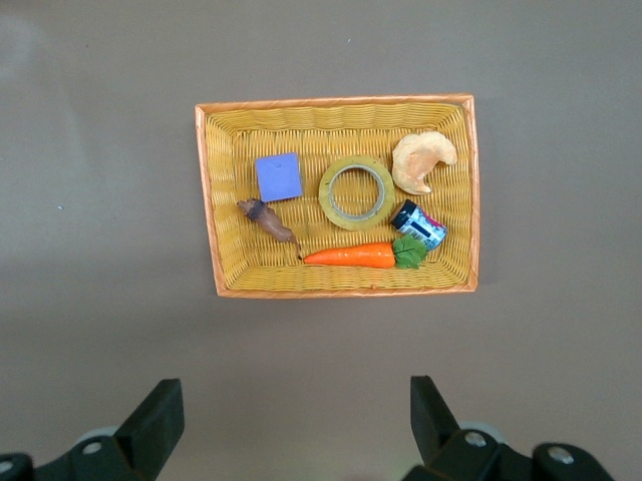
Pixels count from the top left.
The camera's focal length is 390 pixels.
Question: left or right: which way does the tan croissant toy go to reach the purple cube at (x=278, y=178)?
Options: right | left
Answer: left

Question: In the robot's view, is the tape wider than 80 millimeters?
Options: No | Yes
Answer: Yes

